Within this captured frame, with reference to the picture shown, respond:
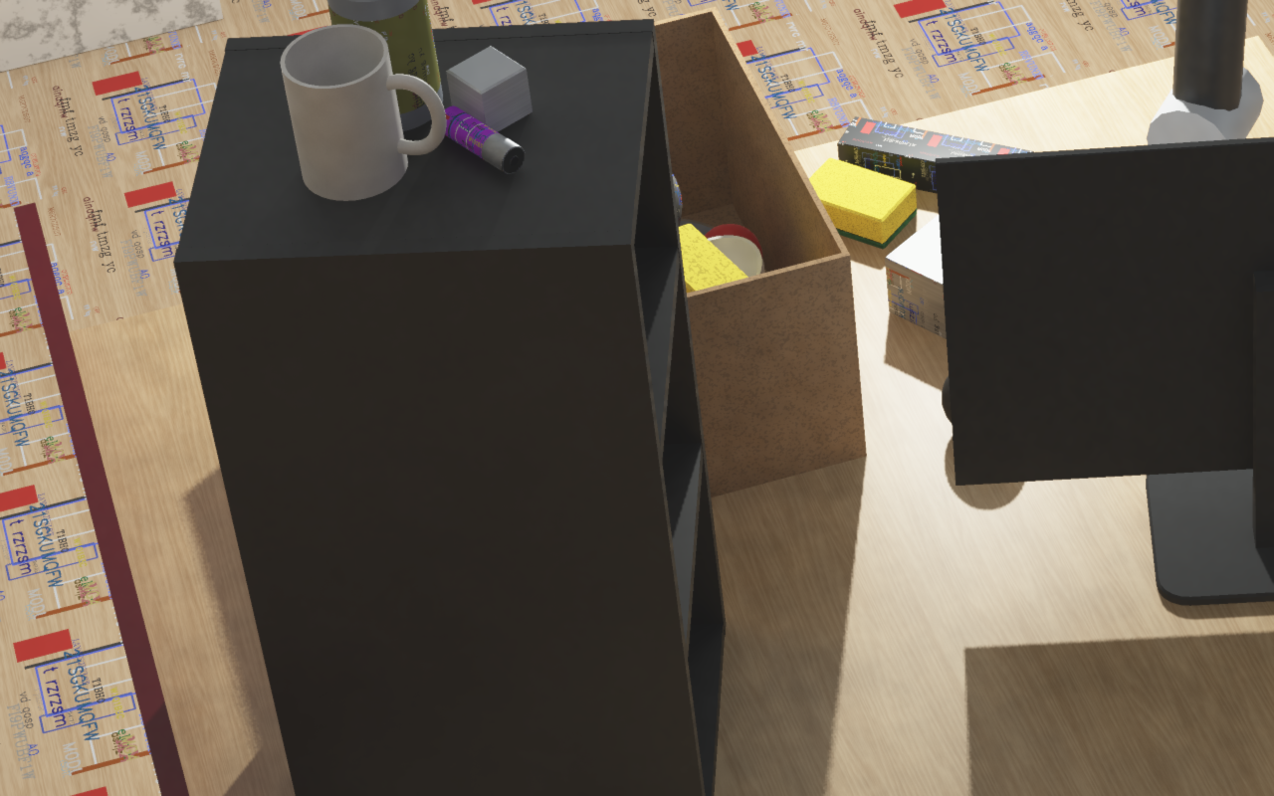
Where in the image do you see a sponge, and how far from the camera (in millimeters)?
(864, 202), 3522 millimeters

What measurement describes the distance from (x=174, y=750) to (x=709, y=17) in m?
0.899

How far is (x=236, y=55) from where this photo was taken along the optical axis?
2.802 meters

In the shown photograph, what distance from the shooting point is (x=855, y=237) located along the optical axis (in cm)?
353.2

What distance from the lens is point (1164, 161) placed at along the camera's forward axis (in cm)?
294.4

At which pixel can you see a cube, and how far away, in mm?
[491, 89], 2674 mm

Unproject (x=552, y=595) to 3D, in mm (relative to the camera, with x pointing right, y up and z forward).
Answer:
(-61, -142, 2808)

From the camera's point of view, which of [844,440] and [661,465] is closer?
[661,465]

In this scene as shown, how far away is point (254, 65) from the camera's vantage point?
2790mm

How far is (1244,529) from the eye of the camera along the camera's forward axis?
3184mm

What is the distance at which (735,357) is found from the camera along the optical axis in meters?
3.204

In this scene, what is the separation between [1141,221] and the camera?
2982 mm

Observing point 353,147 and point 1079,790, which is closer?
point 353,147

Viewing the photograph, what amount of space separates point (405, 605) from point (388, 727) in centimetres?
13.0

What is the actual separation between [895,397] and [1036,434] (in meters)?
0.261

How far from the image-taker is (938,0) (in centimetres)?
501.9

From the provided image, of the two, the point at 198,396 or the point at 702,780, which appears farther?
the point at 198,396

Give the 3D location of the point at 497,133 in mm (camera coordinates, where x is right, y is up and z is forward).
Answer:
(-96, 181, 2665)

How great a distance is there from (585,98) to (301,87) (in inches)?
8.74
